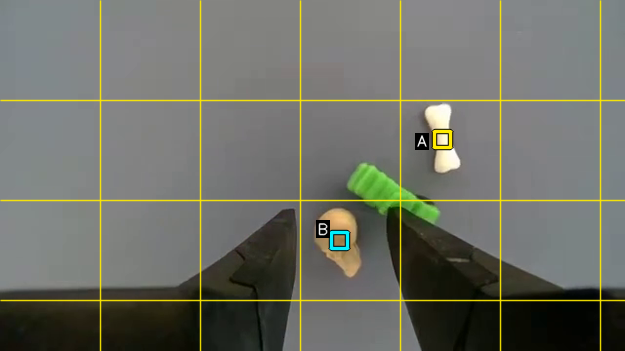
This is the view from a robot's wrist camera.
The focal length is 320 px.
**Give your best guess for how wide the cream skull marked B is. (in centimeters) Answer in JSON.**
{"estimate_cm": 1.4}

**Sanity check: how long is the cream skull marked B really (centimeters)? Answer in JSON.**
{"estimate_cm": 2.0}

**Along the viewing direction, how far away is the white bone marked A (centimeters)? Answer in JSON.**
{"estimate_cm": 12.0}

